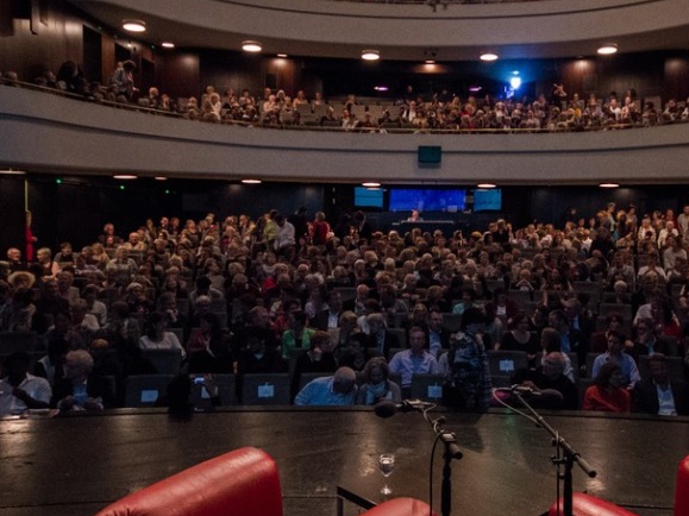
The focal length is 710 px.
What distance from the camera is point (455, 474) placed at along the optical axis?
10.4ft

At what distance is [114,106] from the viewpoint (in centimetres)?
1421

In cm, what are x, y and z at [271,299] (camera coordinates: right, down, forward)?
(-85, 50, 866)

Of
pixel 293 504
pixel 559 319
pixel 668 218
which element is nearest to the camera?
pixel 293 504

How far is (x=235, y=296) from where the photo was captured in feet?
27.0

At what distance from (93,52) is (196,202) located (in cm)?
468

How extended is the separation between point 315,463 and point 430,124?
14221mm

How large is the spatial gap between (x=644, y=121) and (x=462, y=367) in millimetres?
12595

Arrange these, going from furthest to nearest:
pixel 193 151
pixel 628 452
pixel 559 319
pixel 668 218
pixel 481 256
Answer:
1. pixel 193 151
2. pixel 668 218
3. pixel 481 256
4. pixel 559 319
5. pixel 628 452

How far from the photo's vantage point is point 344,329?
22.7 feet

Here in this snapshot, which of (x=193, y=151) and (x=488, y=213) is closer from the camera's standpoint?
(x=193, y=151)

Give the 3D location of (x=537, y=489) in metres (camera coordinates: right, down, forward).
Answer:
(0.83, 1.00, 2.98)

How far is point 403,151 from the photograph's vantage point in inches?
682

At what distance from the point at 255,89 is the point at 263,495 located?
1867cm

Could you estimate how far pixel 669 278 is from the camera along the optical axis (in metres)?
10.1

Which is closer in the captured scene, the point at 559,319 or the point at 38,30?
the point at 559,319

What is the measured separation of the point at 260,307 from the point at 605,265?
6070mm

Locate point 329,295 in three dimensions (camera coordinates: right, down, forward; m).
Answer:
(-0.17, 0.45, 8.50)

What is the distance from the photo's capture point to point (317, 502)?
373 centimetres

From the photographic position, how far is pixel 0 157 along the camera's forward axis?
1135cm

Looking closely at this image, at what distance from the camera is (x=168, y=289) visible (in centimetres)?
828

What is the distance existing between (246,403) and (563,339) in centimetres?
317

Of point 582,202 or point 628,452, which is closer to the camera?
point 628,452
